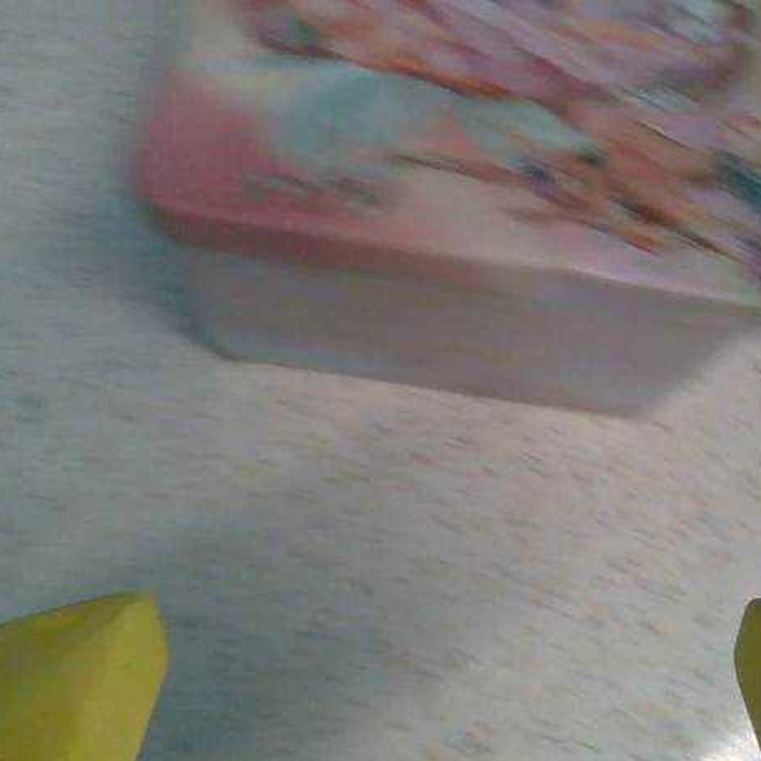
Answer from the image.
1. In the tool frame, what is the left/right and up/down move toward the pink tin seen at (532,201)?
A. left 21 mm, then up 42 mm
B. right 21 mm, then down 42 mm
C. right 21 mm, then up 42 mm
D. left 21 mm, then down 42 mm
C
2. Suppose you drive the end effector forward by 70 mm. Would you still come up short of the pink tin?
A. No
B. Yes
B
